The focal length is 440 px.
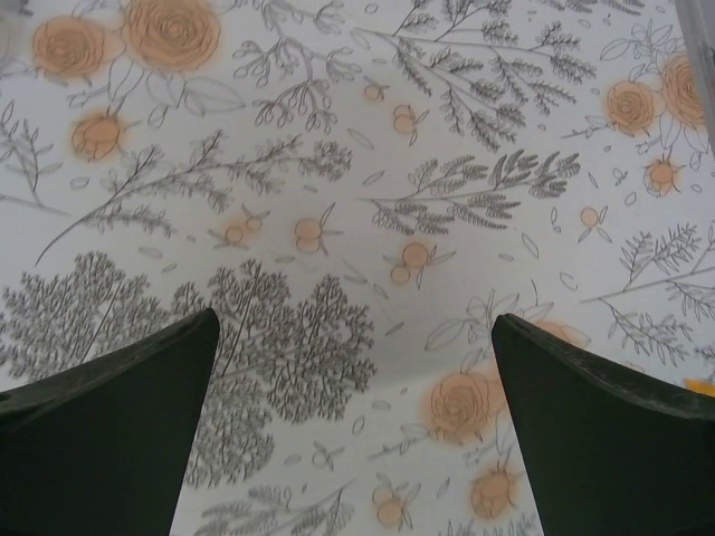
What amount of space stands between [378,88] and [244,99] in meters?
0.060

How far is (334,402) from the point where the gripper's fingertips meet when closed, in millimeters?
48

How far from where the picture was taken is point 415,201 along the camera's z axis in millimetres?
196

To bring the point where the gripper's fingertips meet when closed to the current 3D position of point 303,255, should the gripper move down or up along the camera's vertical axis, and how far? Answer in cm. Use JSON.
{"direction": "up", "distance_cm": 2.4}

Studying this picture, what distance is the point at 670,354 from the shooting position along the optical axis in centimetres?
20.9

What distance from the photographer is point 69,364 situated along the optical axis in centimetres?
16.4

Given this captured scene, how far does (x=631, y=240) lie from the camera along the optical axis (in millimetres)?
213

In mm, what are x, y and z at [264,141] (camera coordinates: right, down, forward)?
(-41, -53, 187)

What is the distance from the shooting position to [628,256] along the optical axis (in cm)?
21.2

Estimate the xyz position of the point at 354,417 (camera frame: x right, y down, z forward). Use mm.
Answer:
(-2, 62, 180)

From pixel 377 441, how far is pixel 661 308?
152 mm

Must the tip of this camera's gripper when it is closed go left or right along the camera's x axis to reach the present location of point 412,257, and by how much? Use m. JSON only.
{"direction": "right", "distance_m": 0.025}

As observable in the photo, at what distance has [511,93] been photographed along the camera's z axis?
21.1cm

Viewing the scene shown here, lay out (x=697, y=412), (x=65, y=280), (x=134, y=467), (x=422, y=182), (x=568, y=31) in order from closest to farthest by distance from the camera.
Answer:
(x=697, y=412) < (x=134, y=467) < (x=65, y=280) < (x=422, y=182) < (x=568, y=31)

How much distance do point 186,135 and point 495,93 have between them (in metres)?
0.143

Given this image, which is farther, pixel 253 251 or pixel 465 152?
pixel 465 152

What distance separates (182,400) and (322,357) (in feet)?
0.226

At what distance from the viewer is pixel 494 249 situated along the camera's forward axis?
20.0 cm

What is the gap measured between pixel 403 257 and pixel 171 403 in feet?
0.365

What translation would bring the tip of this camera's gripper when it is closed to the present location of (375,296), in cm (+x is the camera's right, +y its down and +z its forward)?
(0.9, -0.6, 3.9)

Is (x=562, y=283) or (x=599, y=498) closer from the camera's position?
(x=599, y=498)

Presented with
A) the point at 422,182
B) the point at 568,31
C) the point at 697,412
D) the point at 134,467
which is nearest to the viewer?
the point at 697,412

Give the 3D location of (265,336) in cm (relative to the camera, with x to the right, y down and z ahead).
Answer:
(-3.8, 2.8, 17.8)

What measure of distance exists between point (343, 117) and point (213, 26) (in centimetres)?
6.8

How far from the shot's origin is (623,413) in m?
0.077

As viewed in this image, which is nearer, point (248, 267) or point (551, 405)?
point (551, 405)

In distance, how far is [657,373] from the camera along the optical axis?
0.679ft
